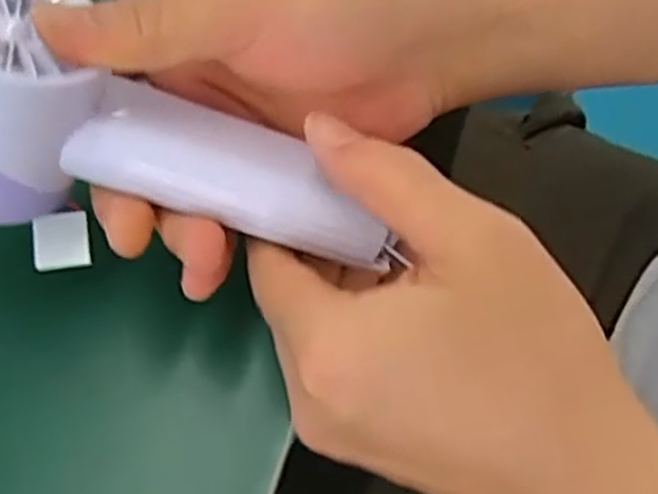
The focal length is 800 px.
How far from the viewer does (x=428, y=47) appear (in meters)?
0.271

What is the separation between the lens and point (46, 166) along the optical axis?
0.244 m

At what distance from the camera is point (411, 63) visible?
10.70 inches

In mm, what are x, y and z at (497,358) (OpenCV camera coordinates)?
(45, 30, 229)

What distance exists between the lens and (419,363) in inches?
8.91

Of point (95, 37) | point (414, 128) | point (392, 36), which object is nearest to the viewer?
point (95, 37)

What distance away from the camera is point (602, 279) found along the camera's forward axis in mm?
486

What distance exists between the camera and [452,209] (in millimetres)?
237

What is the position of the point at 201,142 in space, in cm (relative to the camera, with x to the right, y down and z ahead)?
(-4.3, -3.5, 26.4)

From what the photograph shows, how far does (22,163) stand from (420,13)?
133mm

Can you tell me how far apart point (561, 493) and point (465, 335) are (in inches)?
1.98

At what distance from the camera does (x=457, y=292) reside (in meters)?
0.229

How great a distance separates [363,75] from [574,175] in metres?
0.295

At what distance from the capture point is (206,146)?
0.861 ft

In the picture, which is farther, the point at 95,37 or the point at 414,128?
the point at 414,128

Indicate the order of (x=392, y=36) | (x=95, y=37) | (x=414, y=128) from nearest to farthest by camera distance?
1. (x=95, y=37)
2. (x=392, y=36)
3. (x=414, y=128)

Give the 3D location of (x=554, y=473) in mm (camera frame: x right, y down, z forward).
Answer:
(61, 62, 230)

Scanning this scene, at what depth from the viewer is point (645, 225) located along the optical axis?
1.669 ft

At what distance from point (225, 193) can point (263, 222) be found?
0.016 m

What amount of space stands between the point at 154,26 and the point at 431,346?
0.401 feet

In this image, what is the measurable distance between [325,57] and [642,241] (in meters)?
0.313

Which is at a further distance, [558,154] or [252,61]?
[558,154]
